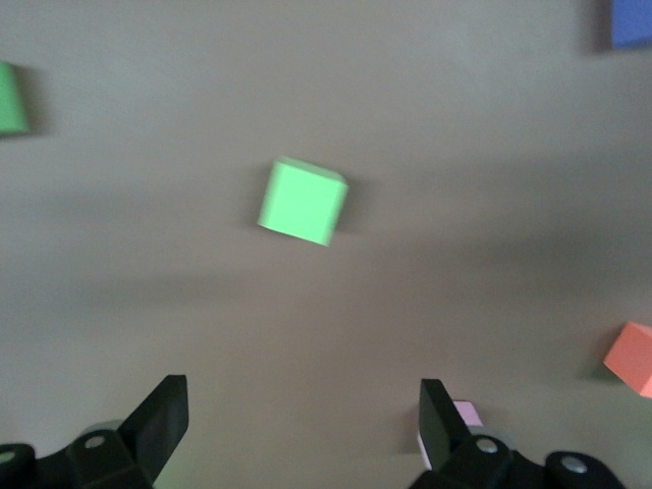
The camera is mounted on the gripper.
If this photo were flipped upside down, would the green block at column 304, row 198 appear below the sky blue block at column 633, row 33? no
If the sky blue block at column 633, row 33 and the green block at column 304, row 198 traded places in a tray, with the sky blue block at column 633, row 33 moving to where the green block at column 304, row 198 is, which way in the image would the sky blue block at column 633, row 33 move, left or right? left
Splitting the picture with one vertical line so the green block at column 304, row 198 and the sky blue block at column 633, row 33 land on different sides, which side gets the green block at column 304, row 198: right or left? left
